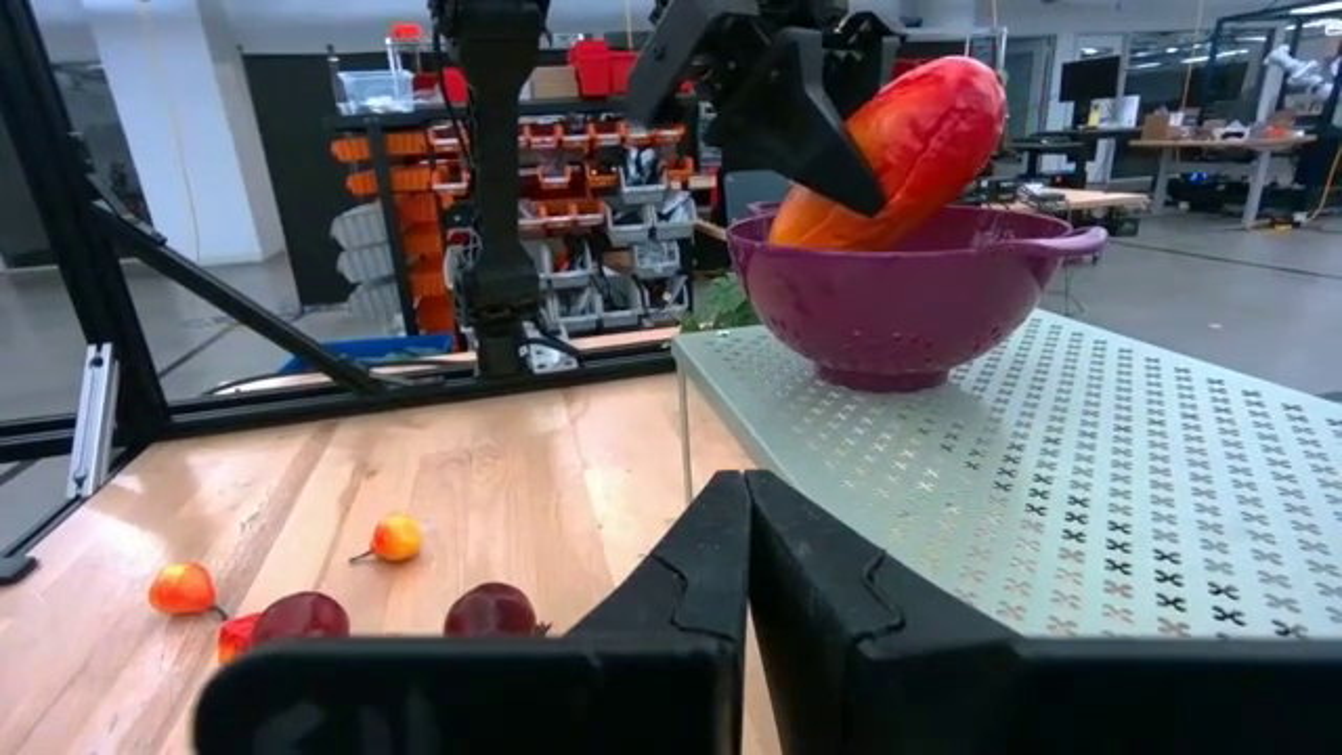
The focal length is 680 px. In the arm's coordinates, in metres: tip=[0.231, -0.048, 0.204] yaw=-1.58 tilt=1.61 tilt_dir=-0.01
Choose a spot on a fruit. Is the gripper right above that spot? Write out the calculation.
Fruit: pixel (902, 135)
Spot straight below the gripper: below the picture
Offset right in the picture ≈ 0.084 m
Offset up in the picture ≈ 0.194 m
Picture right, in the arm's axes = (cos(yaw), sin(yaw)) = (cos(-1.58), sin(-1.58)) = (-0.009, -1.000)
Picture up, in the arm's axes = (-sin(yaw), cos(yaw)) = (1.000, -0.009)
Move = offset right × picture right + offset up × picture up = 0.084 × (-0.009, -1.000) + 0.194 × (1.000, -0.009) = (0.193, -0.086) m
New position = tip + move = (0.231, -0.048) + (0.193, -0.086) = (0.424, -0.134) m
Length of the move = √(0.193² + (-0.086)²) = 0.211 m
Lined up (within 0.02 m)? 0.211 ≥ 0.02, so no
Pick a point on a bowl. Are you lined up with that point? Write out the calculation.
Bowl: pixel (902, 296)
Spot straight below the gripper: below the picture
Offset right in the picture ≈ 0.075 m
Offset up in the picture ≈ 0.155 m
Picture right, in the arm's axes = (cos(yaw), sin(yaw)) = (cos(-1.58), sin(-1.58)) = (-0.009, -1.000)
Picture up, in the arm's axes = (-sin(yaw), cos(yaw)) = (1.000, -0.009)
Move = offset right × picture right + offset up × picture up = 0.075 × (-0.009, -1.000) + 0.155 × (1.000, -0.009) = (0.154, -0.076) m
New position = tip + move = (0.231, -0.048) + (0.154, -0.076) = (0.385, -0.124) m
Length of the move = √(0.154² + (-0.076)²) = 0.172 m
Lined up (within 0.02 m)? 0.172 ≥ 0.02, so no
